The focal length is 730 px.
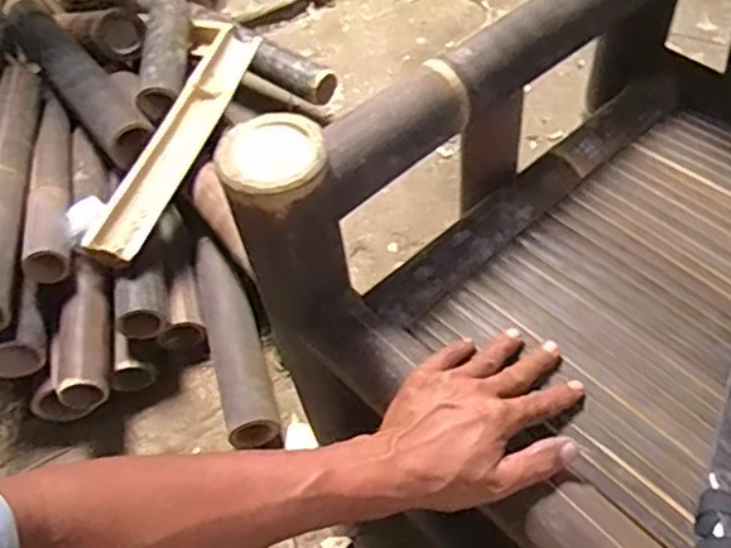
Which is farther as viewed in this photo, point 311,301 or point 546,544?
point 311,301

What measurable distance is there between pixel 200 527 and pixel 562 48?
498 millimetres

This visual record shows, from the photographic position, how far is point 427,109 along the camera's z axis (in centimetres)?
58.0

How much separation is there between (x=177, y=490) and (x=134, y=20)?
0.997 metres

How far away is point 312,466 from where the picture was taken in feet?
1.583

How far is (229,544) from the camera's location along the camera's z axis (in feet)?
1.477

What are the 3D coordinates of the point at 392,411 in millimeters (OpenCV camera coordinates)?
(20, 101, 530)

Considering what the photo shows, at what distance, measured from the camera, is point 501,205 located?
26.57 inches

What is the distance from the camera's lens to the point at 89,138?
3.634 ft

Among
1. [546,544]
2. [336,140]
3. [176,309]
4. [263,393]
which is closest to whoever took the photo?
[546,544]

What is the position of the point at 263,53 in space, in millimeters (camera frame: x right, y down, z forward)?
(-166, -361, 1222)

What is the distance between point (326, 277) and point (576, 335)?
0.217 meters

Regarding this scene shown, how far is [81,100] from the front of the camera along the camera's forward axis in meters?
1.116

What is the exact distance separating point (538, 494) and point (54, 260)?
689 mm

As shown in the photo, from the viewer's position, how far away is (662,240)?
65.2cm

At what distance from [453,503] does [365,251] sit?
2.240 feet

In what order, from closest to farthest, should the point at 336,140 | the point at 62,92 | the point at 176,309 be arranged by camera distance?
the point at 336,140 < the point at 176,309 < the point at 62,92

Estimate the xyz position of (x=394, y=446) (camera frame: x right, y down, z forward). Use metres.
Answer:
(0.021, 0.120, 0.501)

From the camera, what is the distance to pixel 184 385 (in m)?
0.969

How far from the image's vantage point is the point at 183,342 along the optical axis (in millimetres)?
1007

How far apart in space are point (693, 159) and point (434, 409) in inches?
15.29

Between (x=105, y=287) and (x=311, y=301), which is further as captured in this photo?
(x=105, y=287)

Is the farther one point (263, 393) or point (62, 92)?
point (62, 92)
